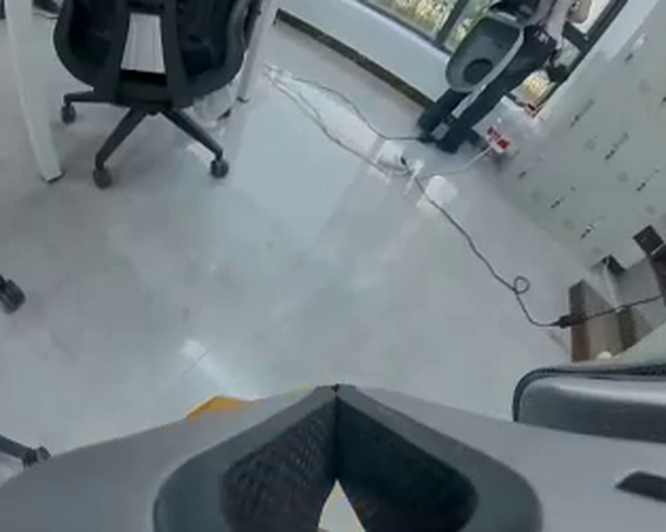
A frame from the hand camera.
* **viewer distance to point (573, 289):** 1.56 m.
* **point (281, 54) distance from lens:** 1.80 m.
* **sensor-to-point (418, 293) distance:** 1.12 m.
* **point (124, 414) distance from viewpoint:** 0.59 m.
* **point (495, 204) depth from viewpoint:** 1.75 m.
